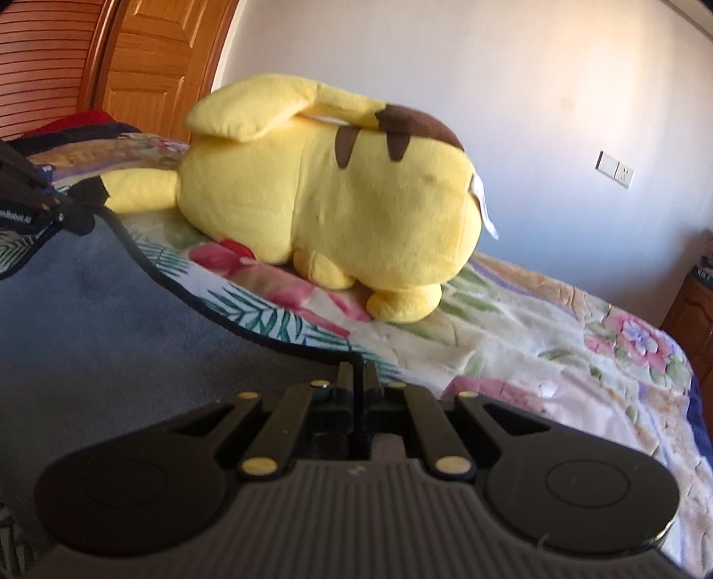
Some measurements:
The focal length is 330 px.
how far the towel at <112, 321> from the spot at <513, 257> -> 1328 millimeters
how far the spot at <329, 131> from the spot at <221, 209> -> 147 millimeters
how far the spot at <367, 19> from the spot at <456, 308> -> 1343 millimeters
how far the spot at <254, 352> from the spot at <446, 204> -> 216 millimeters
